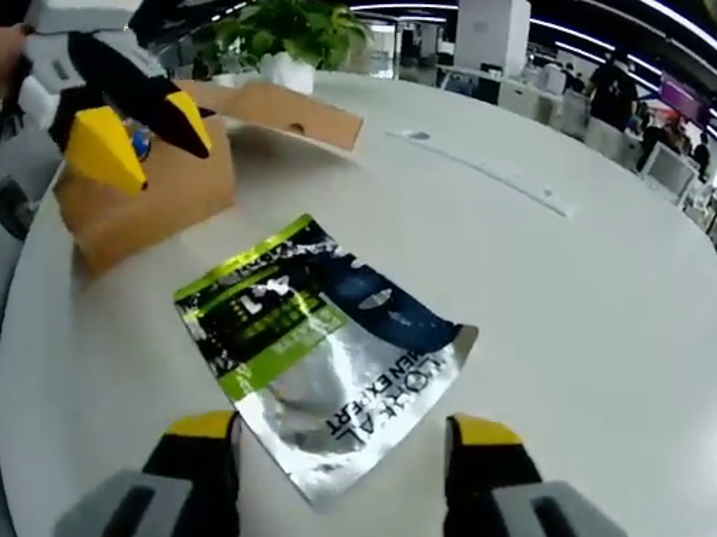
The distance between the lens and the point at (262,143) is 39.2 cm.
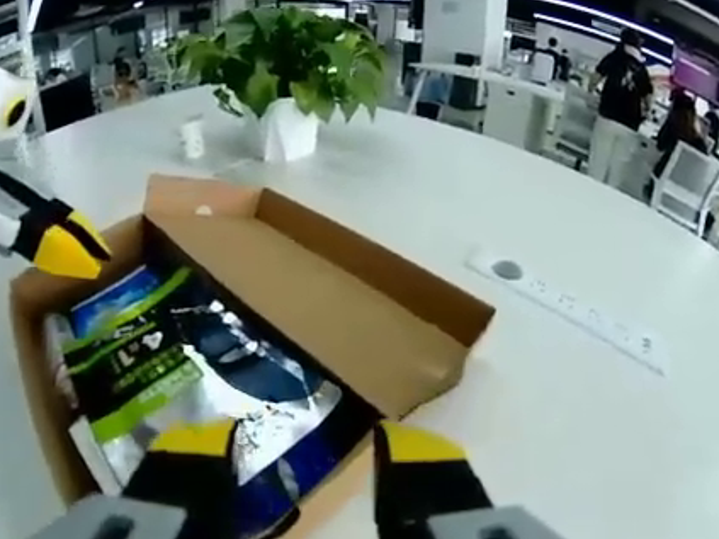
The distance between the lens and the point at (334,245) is 36.3 cm.
